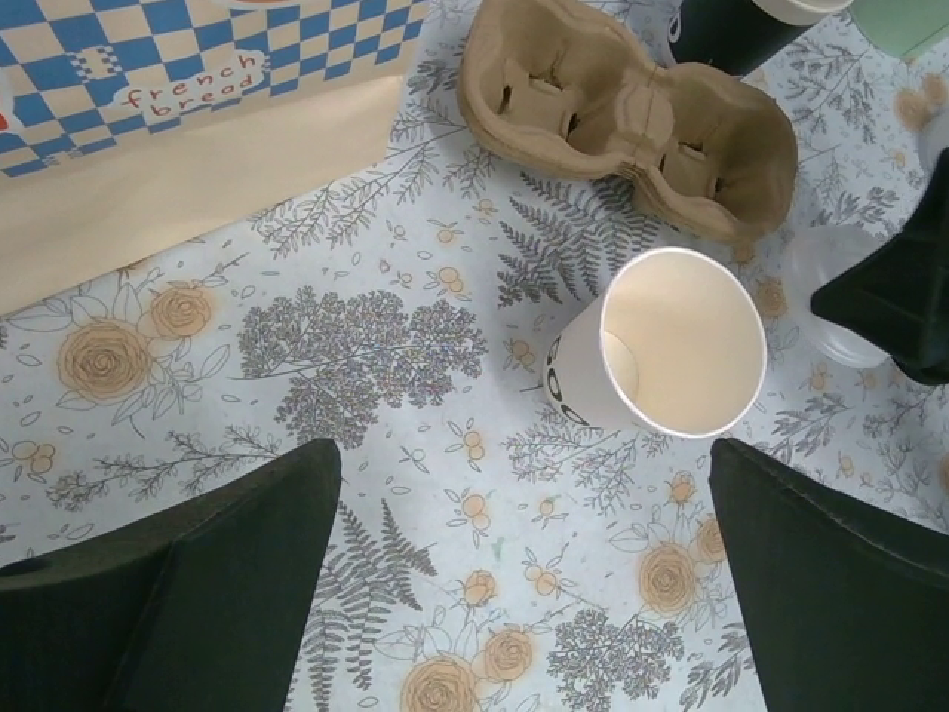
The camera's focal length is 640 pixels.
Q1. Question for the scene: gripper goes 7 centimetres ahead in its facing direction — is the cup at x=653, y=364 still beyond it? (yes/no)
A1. Yes

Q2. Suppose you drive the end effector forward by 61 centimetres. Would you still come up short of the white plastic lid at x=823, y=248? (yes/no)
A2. No

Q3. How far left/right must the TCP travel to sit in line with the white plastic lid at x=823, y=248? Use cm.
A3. 19.1 to the right

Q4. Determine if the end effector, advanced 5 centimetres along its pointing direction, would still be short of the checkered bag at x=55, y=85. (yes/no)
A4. Yes

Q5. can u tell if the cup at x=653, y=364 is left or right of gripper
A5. right

